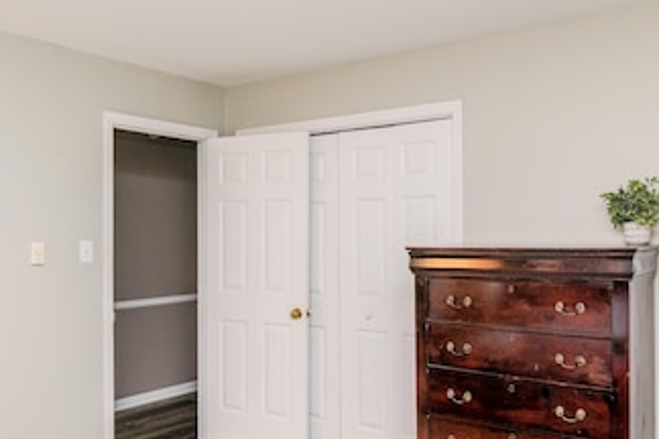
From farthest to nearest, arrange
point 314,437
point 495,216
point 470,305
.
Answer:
point 314,437, point 495,216, point 470,305

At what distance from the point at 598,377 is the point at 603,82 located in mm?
1387

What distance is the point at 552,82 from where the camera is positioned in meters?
3.21

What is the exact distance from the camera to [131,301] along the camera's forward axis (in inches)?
204

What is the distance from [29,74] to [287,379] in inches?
88.3

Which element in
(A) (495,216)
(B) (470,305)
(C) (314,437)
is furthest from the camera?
(C) (314,437)

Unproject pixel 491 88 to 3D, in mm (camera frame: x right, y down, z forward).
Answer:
(828, -668, 3384)

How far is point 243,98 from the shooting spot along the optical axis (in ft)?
14.5

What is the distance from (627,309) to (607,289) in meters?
0.11

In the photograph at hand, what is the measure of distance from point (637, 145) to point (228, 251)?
96.6 inches

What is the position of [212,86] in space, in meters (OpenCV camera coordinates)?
(-0.80, -0.90, 4.40)

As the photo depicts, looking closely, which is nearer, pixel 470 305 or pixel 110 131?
pixel 470 305

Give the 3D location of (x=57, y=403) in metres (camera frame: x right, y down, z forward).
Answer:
(-1.47, 1.00, 3.36)

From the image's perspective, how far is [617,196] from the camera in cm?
290

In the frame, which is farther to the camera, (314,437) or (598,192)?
(314,437)

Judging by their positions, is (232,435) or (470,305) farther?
(232,435)

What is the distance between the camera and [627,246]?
2718mm

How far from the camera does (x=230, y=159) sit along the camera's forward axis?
13.8 ft

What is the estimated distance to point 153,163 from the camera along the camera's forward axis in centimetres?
545

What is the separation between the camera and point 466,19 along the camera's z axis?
315cm

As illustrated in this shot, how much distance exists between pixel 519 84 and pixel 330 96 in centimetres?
117

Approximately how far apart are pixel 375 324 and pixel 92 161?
1862 mm

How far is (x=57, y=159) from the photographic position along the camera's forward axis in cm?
342
